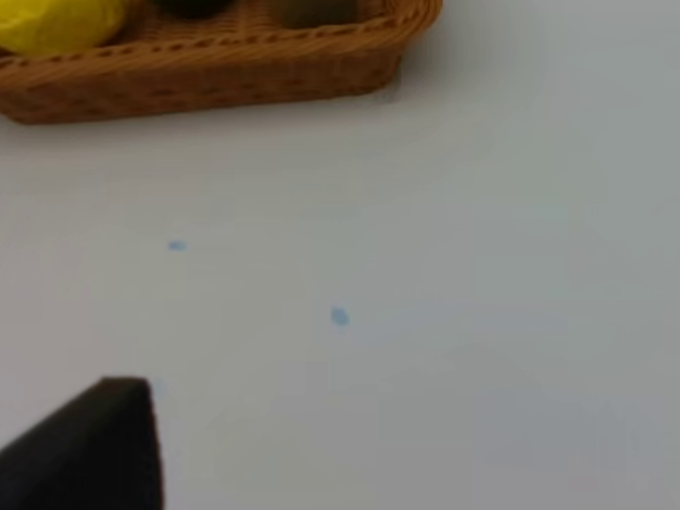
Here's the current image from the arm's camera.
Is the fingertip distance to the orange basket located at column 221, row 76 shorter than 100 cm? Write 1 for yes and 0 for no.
1
